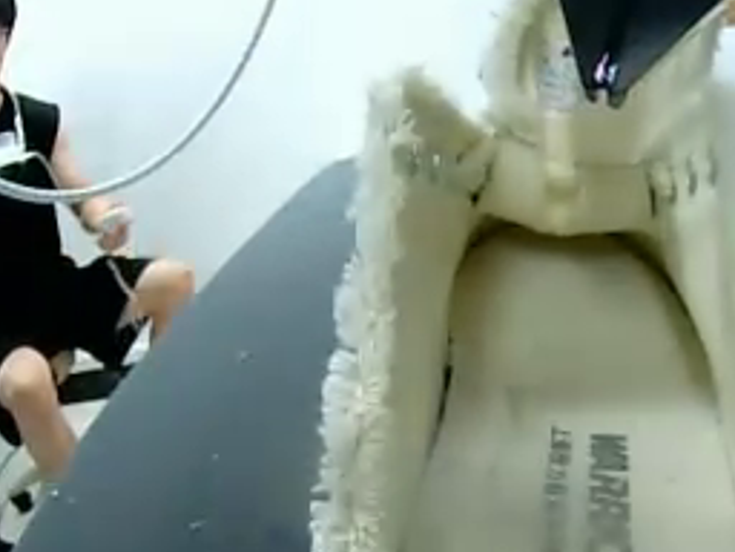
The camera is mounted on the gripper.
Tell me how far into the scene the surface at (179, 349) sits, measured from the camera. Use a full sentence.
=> The surface at (179, 349) appears at a camera distance of 28.3 cm.
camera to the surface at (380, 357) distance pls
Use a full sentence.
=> The estimated depth of the surface at (380, 357) from the camera is 9.6 cm.
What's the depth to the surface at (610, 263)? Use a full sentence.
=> The distance between the camera and the surface at (610, 263) comes out to 14.5 cm.
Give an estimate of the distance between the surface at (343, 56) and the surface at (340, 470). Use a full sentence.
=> As the crow flies, the surface at (343, 56) to the surface at (340, 470) is 151.7 cm.
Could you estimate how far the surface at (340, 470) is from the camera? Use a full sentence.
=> In this image, the depth of the surface at (340, 470) is roughly 8.6 cm.
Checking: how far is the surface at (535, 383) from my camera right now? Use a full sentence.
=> The estimated depth of the surface at (535, 383) from the camera is 13.1 cm.
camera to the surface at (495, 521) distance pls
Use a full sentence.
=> The z-distance from the camera to the surface at (495, 521) is 10.5 cm.
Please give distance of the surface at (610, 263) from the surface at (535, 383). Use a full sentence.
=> The distance separating the surface at (610, 263) and the surface at (535, 383) is roughly 3.9 cm.
